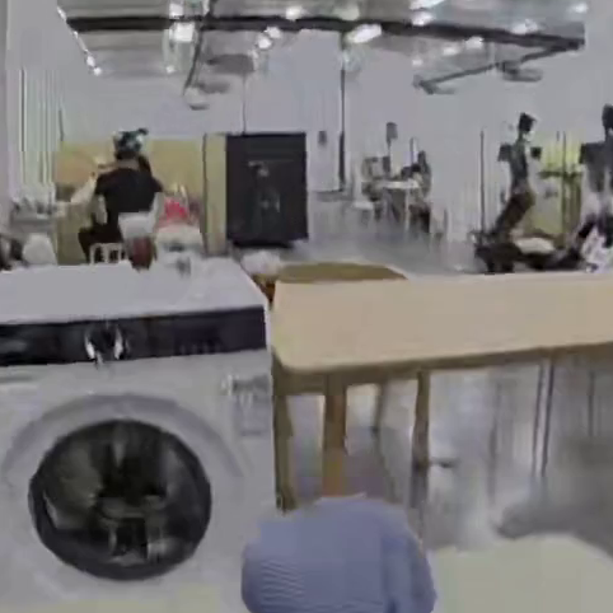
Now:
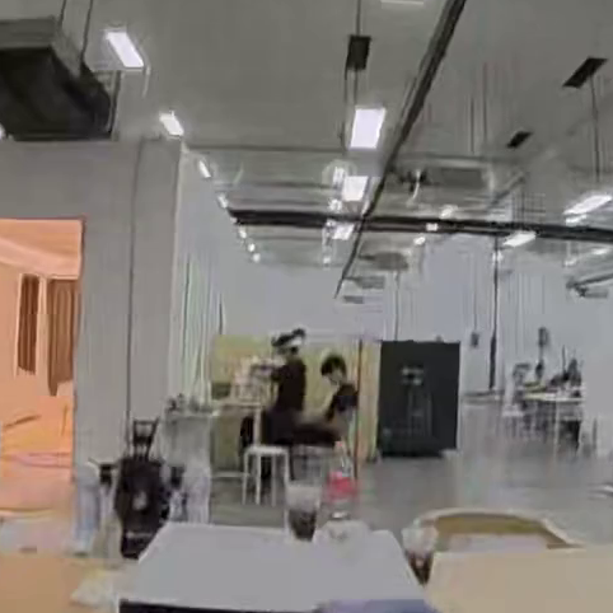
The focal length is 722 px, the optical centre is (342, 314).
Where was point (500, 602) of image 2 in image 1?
[343, 326]
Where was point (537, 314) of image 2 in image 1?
[385, 111]
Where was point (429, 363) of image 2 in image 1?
[275, 155]
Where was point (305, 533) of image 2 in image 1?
[143, 262]
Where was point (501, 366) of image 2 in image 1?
[350, 163]
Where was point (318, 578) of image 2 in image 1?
[160, 291]
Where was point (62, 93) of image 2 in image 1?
out of view
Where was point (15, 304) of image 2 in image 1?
out of view
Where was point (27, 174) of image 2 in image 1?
out of view
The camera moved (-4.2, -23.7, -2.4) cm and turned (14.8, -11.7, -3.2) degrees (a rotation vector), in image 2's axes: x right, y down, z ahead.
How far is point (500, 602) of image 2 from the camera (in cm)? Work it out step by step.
Match in image 1: (343, 326)
Lens distortion: too large to triangulate
Estimated depth ≈ 157.9 cm
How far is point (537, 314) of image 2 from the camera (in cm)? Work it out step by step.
Match in image 1: (385, 111)
Lens distortion: small
With the camera's turn undone = (385, 111) rotated by (-14.8, 11.7, 3.2) degrees = (539, 306)
Disparity in y = 306 − 314 = -8 px, too small to triangulate
Estimated depth ≈ 764.2 cm
